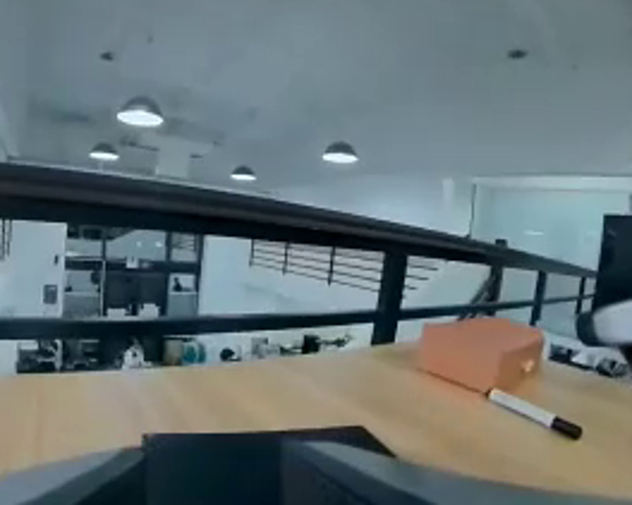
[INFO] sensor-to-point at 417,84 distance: 5.14 m
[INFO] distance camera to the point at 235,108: 5.96 m
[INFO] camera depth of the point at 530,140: 5.09 m
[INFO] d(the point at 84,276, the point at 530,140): 8.16 m
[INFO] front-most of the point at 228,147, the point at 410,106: the point at 410,106
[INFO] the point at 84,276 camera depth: 6.31 m
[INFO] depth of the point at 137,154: 6.41 m
